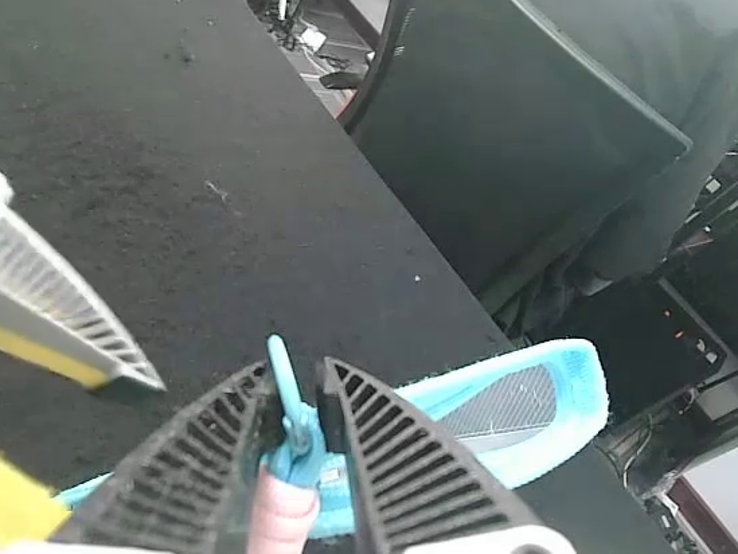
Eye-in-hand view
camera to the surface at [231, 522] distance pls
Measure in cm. 8.9
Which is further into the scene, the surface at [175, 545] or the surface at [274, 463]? surface at [274, 463]
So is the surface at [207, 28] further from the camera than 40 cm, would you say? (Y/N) Y
